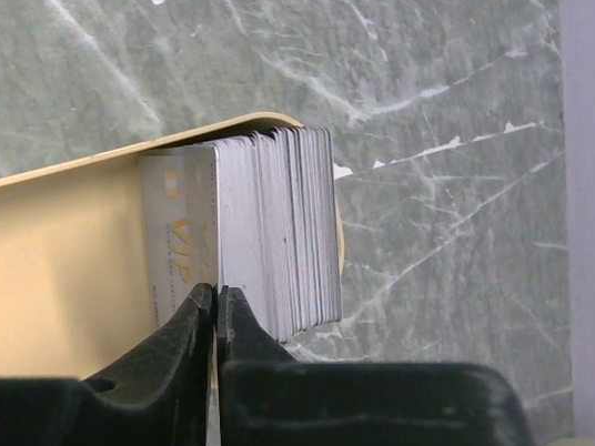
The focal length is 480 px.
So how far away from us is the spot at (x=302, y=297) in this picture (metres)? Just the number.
0.197

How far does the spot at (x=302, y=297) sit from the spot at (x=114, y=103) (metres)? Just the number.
0.118

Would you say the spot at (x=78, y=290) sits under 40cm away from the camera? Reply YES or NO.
YES

